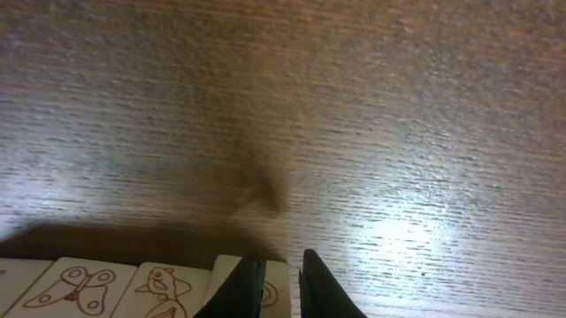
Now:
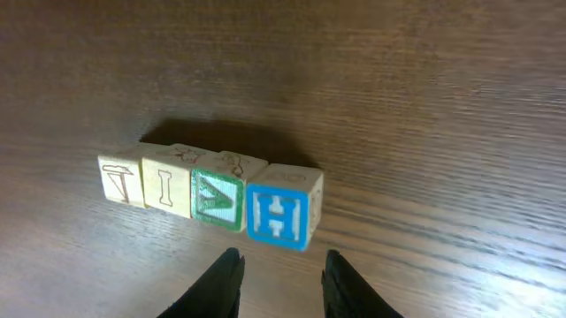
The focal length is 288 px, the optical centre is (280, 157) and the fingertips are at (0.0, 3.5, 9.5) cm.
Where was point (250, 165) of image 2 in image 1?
[193, 295]
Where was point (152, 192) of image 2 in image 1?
out of view
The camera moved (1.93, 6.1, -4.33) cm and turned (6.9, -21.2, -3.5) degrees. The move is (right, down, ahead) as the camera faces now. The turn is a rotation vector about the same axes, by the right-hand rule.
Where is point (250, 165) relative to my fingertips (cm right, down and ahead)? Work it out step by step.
Same point in image 1: (193, 295)
Lens distortion: small
With the camera's turn undone = (193, 295) rotated by (-6.9, 21.2, 3.5) degrees = (291, 330)
Parallax in y = 330 − 165 = 165 px
Pixels from centre = 330 − 157 = 173 px
Depth = (focal length × move down − pixels from centre × move ahead) / parallax = (288 × 6.1 − 173 × (-4.33)) / 165 = (1756.8 − (-749.09)) / 165 = 2505.89 / 165 = 15.2 cm
Right of the camera = (x − centre x) × depth / focal length = (250 − 280) × 15.2 / 288 = -1.6 cm
Down from the camera = (y − centre y) × depth / focal length = (165 − 157) × 15.2 / 288 = 0.4 cm
Offset = (right, down, depth) − fingertips = (-1.6, 0.4, 15.2) − (0.0, 3.5, 9.5) = (-1.6, -3.1, 5.7) cm
Between the fingers? no
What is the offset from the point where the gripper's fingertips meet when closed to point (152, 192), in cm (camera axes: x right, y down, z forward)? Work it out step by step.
Same point in image 1: out of view, so can't triangulate
Depth ≈ 15.6 cm
Right of the camera = (x − centre x) × depth / focal length = (152 − 280) × 15.6 / 288 = -6.9 cm
Down from the camera = (y − centre y) × depth / focal length = (192 − 157) × 15.6 / 288 = 1.9 cm
Offset = (right, down, depth) − fingertips = (-6.9, 1.9, 15.6) − (0.0, 3.5, 9.5) = (-6.9, -1.6, 6.1) cm
Between the fingers? no
